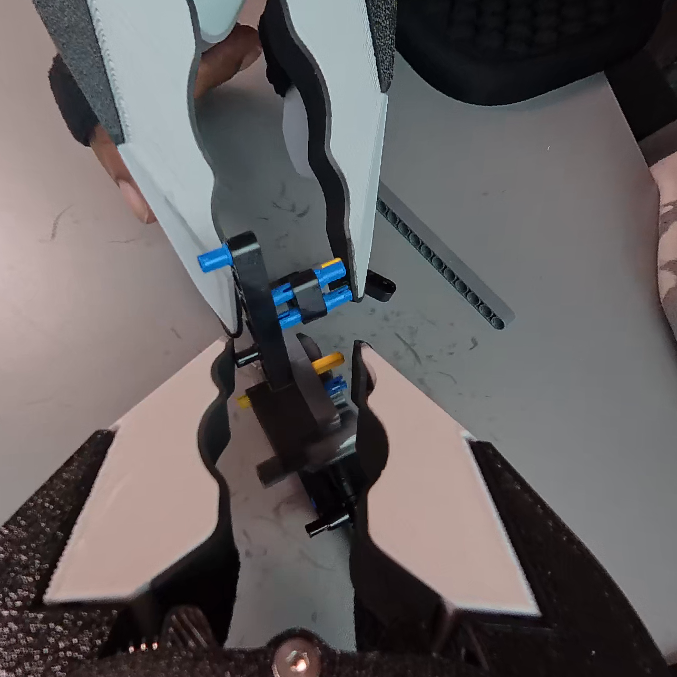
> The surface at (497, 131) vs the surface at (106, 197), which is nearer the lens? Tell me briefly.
The surface at (106, 197), it seems.
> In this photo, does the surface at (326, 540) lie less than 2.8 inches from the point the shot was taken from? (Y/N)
N
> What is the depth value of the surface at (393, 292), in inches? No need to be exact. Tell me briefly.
Depth: 8 inches.
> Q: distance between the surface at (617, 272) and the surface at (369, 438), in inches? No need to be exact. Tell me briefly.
It comes to 8 inches.
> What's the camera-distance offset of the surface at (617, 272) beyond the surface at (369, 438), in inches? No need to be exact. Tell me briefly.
6 inches, approximately.
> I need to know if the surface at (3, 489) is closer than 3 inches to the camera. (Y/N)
N
